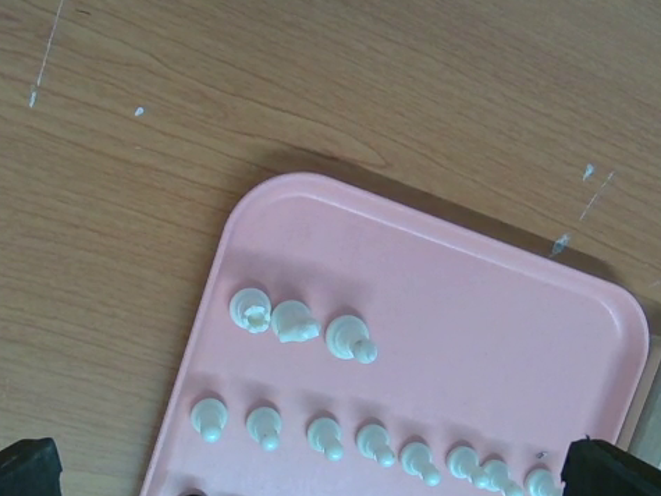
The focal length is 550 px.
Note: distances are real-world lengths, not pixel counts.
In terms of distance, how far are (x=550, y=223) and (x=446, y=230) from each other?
0.06m

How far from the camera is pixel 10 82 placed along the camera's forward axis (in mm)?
208

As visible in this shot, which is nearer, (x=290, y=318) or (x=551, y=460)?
(x=290, y=318)

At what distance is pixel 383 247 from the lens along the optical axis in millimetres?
248

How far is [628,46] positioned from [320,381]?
0.721ft

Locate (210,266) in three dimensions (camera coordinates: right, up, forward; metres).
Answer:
(-0.052, -0.008, 0.232)

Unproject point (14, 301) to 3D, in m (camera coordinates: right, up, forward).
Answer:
(-0.128, -0.022, 0.214)

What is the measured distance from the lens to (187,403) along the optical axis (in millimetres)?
231

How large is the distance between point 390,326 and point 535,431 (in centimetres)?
9.9

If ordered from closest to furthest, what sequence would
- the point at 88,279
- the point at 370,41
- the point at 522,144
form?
1. the point at 88,279
2. the point at 370,41
3. the point at 522,144

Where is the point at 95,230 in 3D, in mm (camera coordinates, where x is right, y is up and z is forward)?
(-96, 7, 219)

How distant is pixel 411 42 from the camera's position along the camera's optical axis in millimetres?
247

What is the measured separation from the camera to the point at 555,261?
275 millimetres

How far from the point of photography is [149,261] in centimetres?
22.6

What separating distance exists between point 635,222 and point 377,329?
14.8 cm

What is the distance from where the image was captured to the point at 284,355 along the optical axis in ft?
0.79

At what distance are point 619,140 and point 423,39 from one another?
0.373ft

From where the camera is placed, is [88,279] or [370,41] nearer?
[88,279]

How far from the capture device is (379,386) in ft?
0.83

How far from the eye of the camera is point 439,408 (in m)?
0.26

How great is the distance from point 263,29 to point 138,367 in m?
0.15

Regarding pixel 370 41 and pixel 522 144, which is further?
pixel 522 144

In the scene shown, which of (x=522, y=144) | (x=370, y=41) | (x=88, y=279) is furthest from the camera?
(x=522, y=144)
